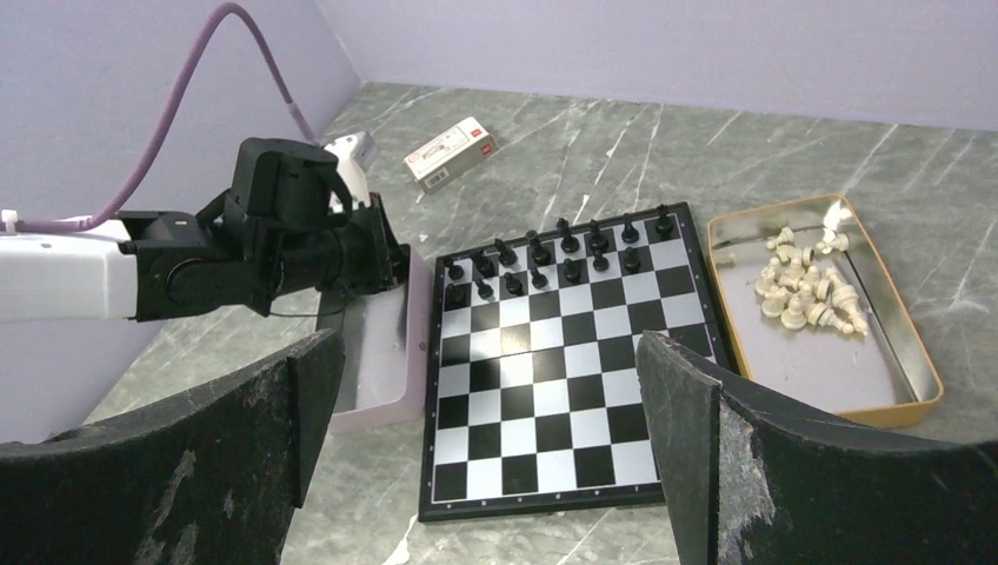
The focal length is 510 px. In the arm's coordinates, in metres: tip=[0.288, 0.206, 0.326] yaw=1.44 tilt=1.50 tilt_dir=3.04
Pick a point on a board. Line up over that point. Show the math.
Board: at (534, 440)
Spot straight below the gripper: (627, 532)
Gap right in the picture ≈ -0.067 m
Gap up in the picture ≈ 0.073 m
Picture right, in the arm's axes = (cos(yaw), sin(yaw)) = (cos(1.44), sin(1.44)) = (0.130, 0.991)
Picture up, in the arm's axes = (-sin(yaw), cos(yaw)) = (-0.991, 0.130)
Move = gap right × picture right + gap up × picture up = -0.067 × (0.130, 0.991) + 0.073 × (-0.991, 0.130) = (-0.081, -0.057) m
Goal = tip + move = (0.288, 0.206) + (-0.081, -0.057) = (0.207, 0.149) m
Length of the move = √((-0.081)² + (-0.057)²) = 0.099 m
Lined up before moving (within 0.02 m)? 0.099 ≥ 0.02, so no
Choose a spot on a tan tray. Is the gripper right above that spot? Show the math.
Tan tray: at (860, 377)
Spot straight below the gripper: (627, 532)
Gap right in the picture ≈ 0.197 m
Gap up in the picture ≈ 0.100 m
Picture right, in the arm's axes = (cos(yaw), sin(yaw)) = (cos(1.44), sin(1.44)) = (0.130, 0.991)
Picture up, in the arm's axes = (-sin(yaw), cos(yaw)) = (-0.991, 0.130)
Move = gap right × picture right + gap up × picture up = 0.197 × (0.130, 0.991) + 0.100 × (-0.991, 0.130) = (-0.073, 0.208) m
Goal = tip + move = (0.288, 0.206) + (-0.073, 0.208) = (0.215, 0.414) m
Length of the move = √((-0.073)² + 0.208²) = 0.220 m
Lined up (within 0.02 m)? 0.220 ≥ 0.02, so no
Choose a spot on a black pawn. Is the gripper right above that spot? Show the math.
Black pawn: at (570, 244)
Spot straight below the gripper: (627, 532)
Gap right in the picture ≈ -0.021 m
Gap up in the picture ≈ 0.270 m
Picture right, in the arm's axes = (cos(yaw), sin(yaw)) = (cos(1.44), sin(1.44)) = (0.130, 0.991)
Picture up, in the arm's axes = (-sin(yaw), cos(yaw)) = (-0.991, 0.130)
Move = gap right × picture right + gap up × picture up = -0.021 × (0.130, 0.991) + 0.270 × (-0.991, 0.130) = (-0.270, 0.014) m
Goal = tip + move = (0.288, 0.206) + (-0.270, 0.014) = (0.018, 0.220) m
Length of the move = √((-0.270)² + 0.014²) = 0.270 m
Lined up (within 0.02 m)? 0.270 ≥ 0.02, so no
